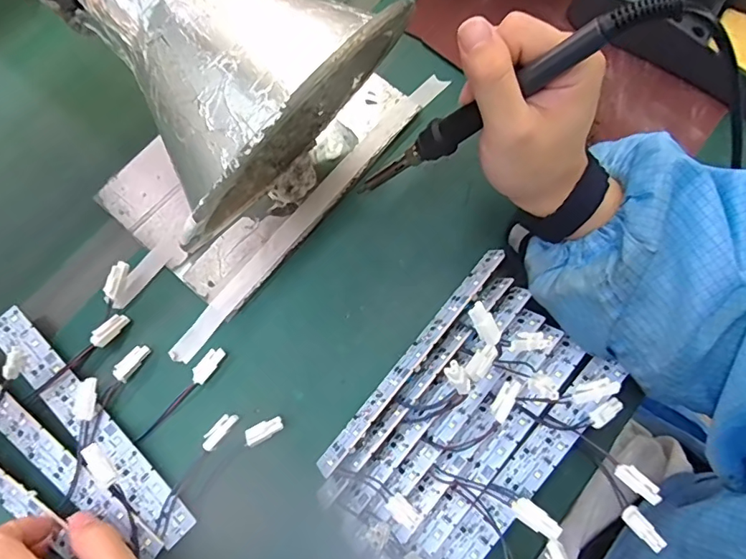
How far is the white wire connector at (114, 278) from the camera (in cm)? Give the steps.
Endpoints: (123, 261), (108, 300)
Physical size: about 2.9 cm
Size in the image = sqrt((123 - 108)^2 + (300 - 261)^2) = 42 px
Focal length: about 490 px
Depth = focal length * physical size / size in the image = 490 * 2.9 / 42 = 33.8 cm
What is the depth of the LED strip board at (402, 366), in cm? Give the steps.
Endpoints: (501, 249), (320, 473)
Physical size: about 19.2 cm
Size in the image = sqrt((501 - 320)^2 + (473 - 249)^2) = 288 px
Depth = focal length * physical size / size in the image = 490 * 19.2 / 288 = 32.7 cm
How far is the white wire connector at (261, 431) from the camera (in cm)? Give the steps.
Endpoints: (245, 440), (282, 420)
Physical size: about 2.7 cm
Size in the image = sqrt((282 - 245)^2 + (440 - 420)^2) = 42 px
Depth = focal length * physical size / size in the image = 490 * 2.7 / 42 = 31.5 cm
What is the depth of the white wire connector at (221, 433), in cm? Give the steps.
Endpoints: (234, 414), (203, 449)
Physical size: about 3.1 cm
Size in the image = sqrt((234 - 203)^2 + (449 - 414)^2) = 47 px
Depth = focal length * physical size / size in the image = 490 * 3.1 / 47 = 32.3 cm
